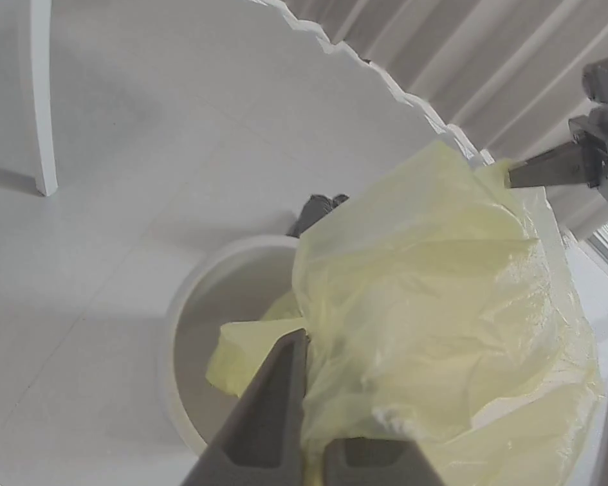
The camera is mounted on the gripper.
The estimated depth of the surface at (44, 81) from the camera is 0.29 meters.
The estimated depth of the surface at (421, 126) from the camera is 1.20 meters.
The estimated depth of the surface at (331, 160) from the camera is 0.83 meters.
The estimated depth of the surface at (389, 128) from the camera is 1.06 meters.
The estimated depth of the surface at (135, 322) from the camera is 0.45 meters.
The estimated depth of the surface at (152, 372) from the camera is 0.44 meters.
